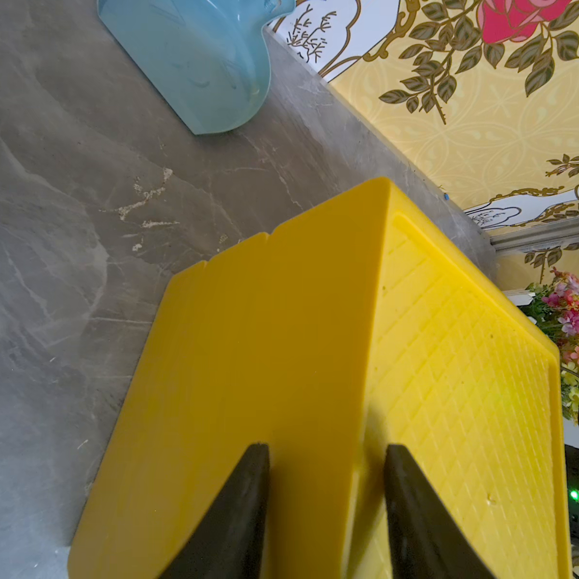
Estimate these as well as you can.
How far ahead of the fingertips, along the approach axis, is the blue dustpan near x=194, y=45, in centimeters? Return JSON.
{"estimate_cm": 30.3}
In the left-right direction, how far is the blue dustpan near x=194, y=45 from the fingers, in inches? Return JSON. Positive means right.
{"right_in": -4.7}
